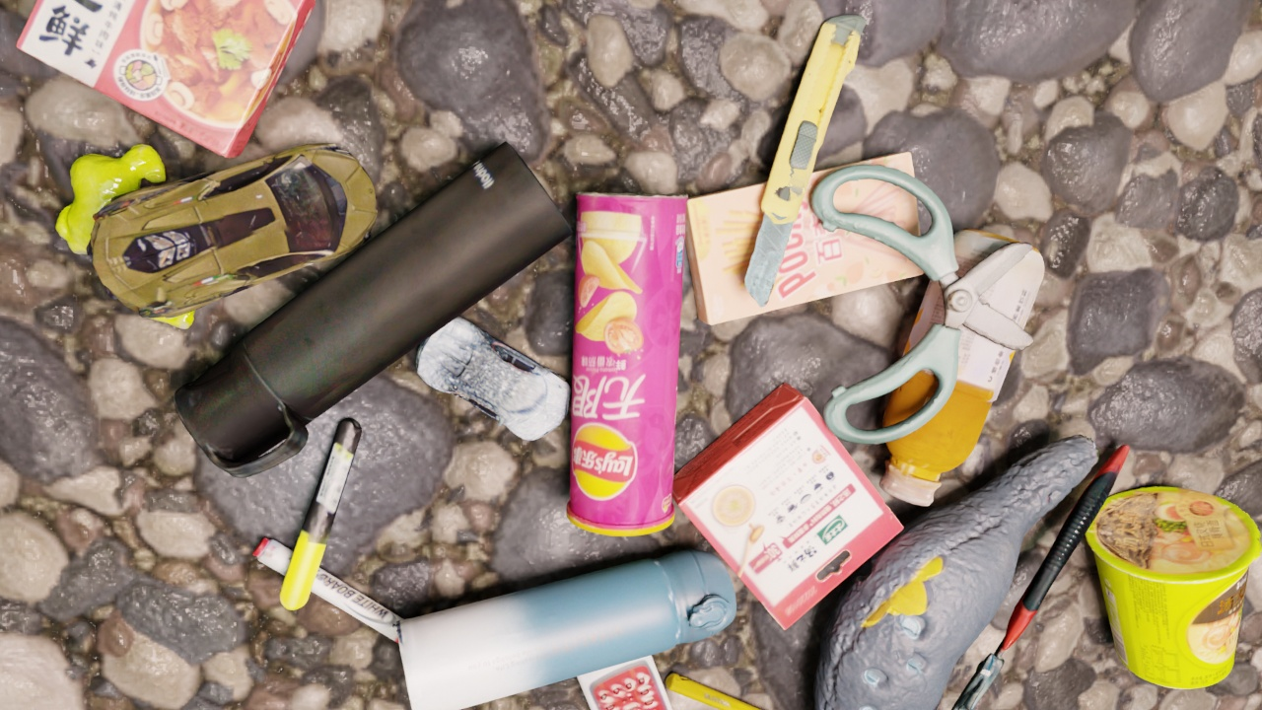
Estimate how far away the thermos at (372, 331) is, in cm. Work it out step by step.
Opposite edges: (202, 452), (541, 180)
Actual size across the view ≈ 25.4 cm
Size in the image = sqrt((541 - 202)^2 + (452 - 180)^2) = 435 px
Focal length ≈ 900 px
Distance = focal length * actual size / size in the image = 900 * 25.4 / 435 = 52.6 cm
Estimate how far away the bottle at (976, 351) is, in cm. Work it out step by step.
Opposite edges: (1004, 236), (904, 502)
Actual size across the view ≈ 19.6 cm
Size in the image = sqrt((1004 - 904)^2 + (502 - 236)^2) = 284 px
Distance = focal length * actual size / size in the image = 900 * 19.6 / 284 = 62.1 cm
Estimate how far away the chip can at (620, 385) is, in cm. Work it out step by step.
Opposite edges: (633, 195), (618, 537)
Actual size across the view ≈ 21.6 cm
Size in the image = sqrt((633 - 618)^2 + (537 - 195)^2) = 342 px
Distance = focal length * actual size / size in the image = 900 * 21.6 / 342 = 56.8 cm
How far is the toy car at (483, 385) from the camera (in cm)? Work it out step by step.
Opposite edges: (425, 339), (561, 421)
Actual size across the view ≈ 10.2 cm
Size in the image = sqrt((561 - 425)^2 + (421 - 339)^2) = 159 px
Distance = focal length * actual size / size in the image = 900 * 10.2 / 159 = 57.7 cm
